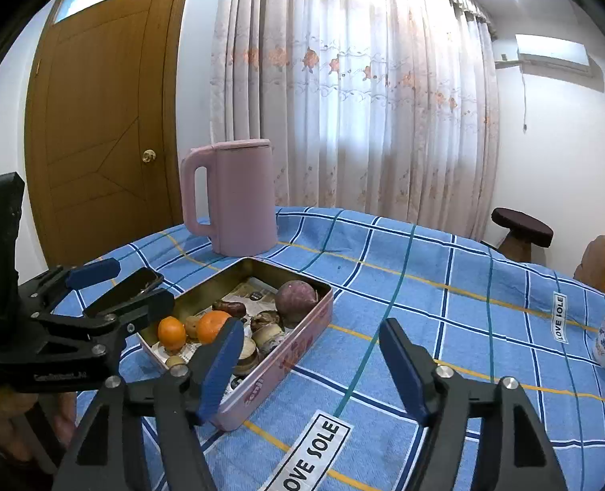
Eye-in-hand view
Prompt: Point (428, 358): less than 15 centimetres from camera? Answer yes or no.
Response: Yes.

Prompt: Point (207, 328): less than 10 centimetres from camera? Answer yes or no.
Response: No.

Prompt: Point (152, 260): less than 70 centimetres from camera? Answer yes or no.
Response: Yes.

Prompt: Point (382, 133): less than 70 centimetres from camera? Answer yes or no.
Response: No.

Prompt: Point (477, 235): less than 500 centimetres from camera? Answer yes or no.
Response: Yes.

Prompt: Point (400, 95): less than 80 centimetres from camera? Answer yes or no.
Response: No.

